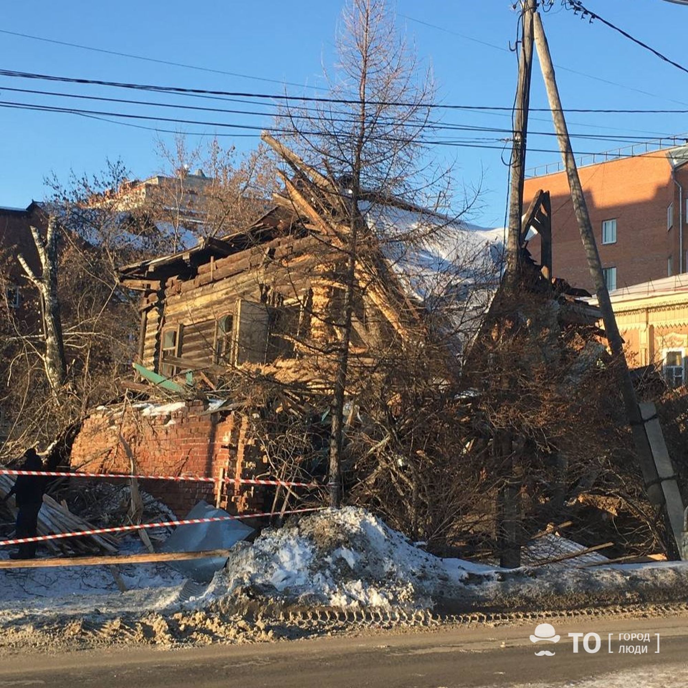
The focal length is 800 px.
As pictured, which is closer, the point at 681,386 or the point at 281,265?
the point at 281,265

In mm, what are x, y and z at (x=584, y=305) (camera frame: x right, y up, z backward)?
(4702, 751, -15594)

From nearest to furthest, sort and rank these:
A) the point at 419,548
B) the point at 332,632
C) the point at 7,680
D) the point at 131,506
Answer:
the point at 7,680, the point at 332,632, the point at 419,548, the point at 131,506

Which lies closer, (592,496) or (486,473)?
(486,473)

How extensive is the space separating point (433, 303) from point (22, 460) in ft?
29.8

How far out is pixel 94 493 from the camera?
486 inches

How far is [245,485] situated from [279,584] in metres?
3.53

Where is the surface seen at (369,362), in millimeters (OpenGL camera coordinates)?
(319, -233, -9922)

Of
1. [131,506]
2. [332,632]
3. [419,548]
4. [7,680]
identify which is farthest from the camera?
[131,506]

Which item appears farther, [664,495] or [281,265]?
[664,495]

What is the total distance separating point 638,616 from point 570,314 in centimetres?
697

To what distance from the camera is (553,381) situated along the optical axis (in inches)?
422

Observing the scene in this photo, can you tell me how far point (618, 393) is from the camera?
41.1 feet

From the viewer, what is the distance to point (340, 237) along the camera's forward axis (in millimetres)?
9688

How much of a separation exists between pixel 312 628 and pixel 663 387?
9.70m

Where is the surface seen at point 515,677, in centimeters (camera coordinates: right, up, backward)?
(123, -240, -573)

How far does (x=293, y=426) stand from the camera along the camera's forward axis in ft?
35.6

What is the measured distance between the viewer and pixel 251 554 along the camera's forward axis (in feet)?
26.7

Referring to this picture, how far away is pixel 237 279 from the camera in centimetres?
1695

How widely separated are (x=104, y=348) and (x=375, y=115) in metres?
20.8

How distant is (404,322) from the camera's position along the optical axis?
32.3 ft

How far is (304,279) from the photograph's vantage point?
34.9ft

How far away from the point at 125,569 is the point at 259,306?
529 centimetres
